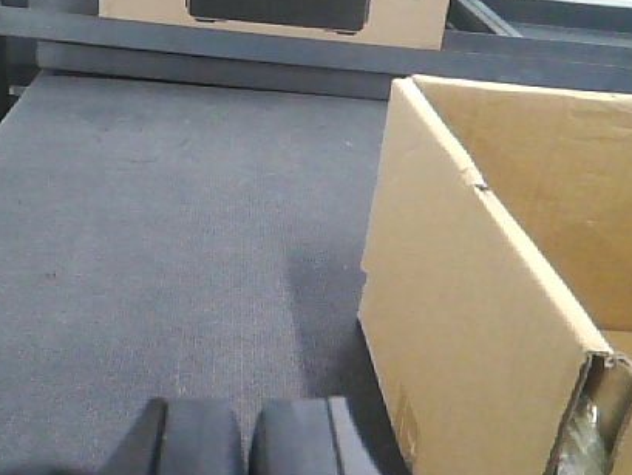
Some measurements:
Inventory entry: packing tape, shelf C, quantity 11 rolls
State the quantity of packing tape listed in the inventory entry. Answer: The entry lists 11 rolls of packing tape.
If I'm looking through this camera, how far away is the spot at pixel (105,152)? Answer: 82.5 cm
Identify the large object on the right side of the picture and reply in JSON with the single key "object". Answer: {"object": "open cardboard box"}
how far away is the spot located at (115,276) from the camera in this shot Answer: 61.2 cm
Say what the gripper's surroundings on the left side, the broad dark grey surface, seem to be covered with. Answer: It seems to be covered with a dark grey woven or textured fabric-like material.
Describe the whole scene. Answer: A brown, open-topped container stands on the right of a broad, dark grey textured surface, casting a shadow to its left. Two dark gripper fingers show at the bottom edge. Across the top runs a grey bar, with a tan item bearing a black patch behind it.
Is the spot at pixel (450,222) less than 20 cm out from the lens? Answer: no
how far away is the open-topped carton located at (484,356) from the camera in this shot Answer: 34.2 cm
